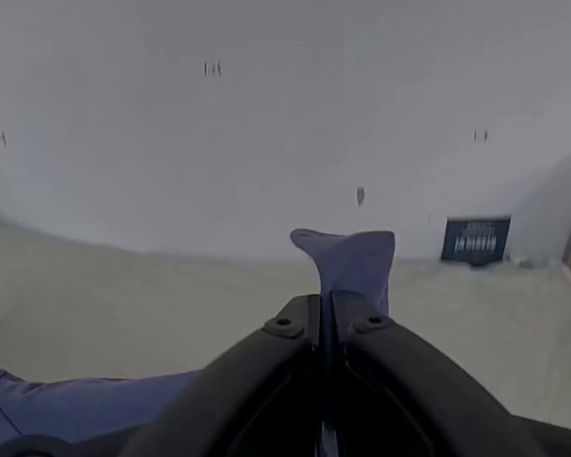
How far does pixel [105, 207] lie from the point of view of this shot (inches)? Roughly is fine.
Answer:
34 inches or so.
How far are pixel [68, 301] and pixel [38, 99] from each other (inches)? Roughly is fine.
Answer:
Around 16 inches.
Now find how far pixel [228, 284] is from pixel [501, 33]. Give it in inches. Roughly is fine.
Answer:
Roughly 27 inches in a straight line.
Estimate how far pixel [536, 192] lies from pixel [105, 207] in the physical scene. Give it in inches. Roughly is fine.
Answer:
Somewhere around 35 inches.
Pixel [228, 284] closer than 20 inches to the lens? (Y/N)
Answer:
N
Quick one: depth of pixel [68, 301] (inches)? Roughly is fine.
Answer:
That's 30 inches.
